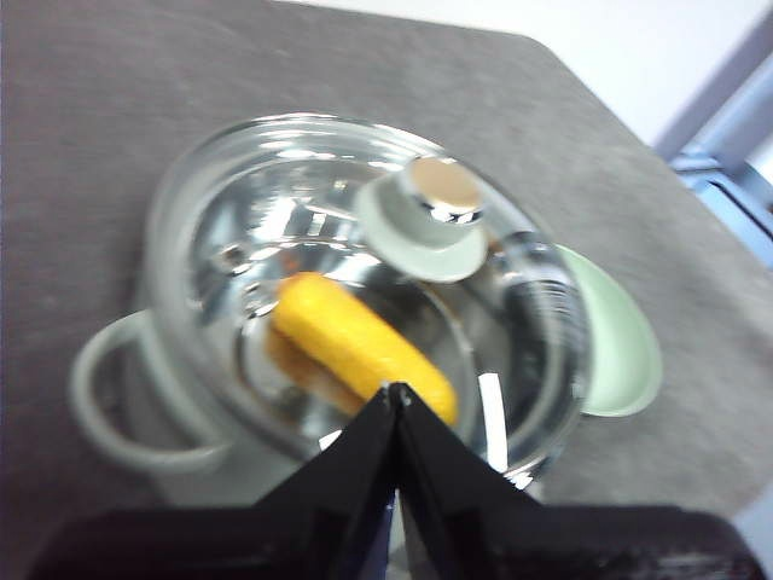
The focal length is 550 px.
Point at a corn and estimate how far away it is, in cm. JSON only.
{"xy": [318, 314], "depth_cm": 32.7}
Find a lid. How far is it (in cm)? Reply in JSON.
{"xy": [358, 202], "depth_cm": 26.5}
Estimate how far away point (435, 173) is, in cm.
25.5
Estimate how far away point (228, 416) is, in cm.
20.6
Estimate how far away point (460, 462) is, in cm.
9.1
